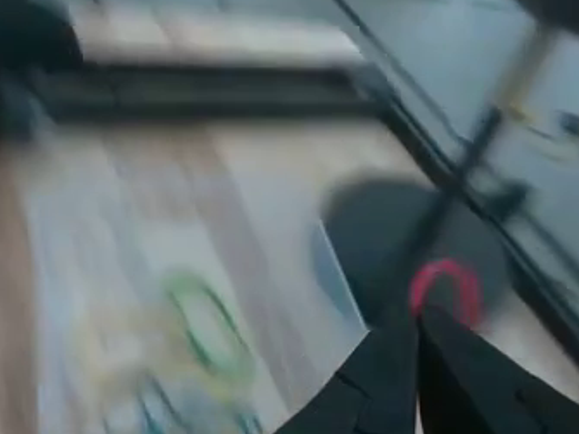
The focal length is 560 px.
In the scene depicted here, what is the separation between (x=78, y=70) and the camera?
1.484ft

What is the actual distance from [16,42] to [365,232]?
243 mm

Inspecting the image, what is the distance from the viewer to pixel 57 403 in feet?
0.94

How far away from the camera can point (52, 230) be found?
0.36 m

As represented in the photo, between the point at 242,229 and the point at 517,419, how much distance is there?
0.35 m

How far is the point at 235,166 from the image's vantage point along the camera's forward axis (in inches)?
17.56

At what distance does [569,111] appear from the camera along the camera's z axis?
278.0 centimetres

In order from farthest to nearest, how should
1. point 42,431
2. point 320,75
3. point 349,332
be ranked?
point 320,75, point 349,332, point 42,431

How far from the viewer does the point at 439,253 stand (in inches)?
15.83

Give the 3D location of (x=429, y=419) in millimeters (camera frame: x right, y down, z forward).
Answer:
(22, 32, 87)

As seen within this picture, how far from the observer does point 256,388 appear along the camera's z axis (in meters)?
0.32

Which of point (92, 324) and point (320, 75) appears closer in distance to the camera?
point (92, 324)

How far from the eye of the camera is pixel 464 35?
3.03 meters

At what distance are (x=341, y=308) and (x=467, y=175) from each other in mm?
121

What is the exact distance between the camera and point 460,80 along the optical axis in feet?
8.58

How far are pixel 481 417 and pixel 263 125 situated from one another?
0.45 m

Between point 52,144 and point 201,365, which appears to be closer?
point 201,365

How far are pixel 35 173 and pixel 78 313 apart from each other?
0.11 m

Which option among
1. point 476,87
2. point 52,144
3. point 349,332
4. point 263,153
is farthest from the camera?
point 476,87

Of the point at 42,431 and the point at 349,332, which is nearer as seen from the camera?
the point at 42,431

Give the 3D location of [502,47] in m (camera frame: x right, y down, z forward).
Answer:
(1.207, -0.963, 3.078)

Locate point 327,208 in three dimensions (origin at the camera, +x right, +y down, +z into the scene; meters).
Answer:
(0.028, -0.006, 0.404)

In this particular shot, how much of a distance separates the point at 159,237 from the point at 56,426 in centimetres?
13.3
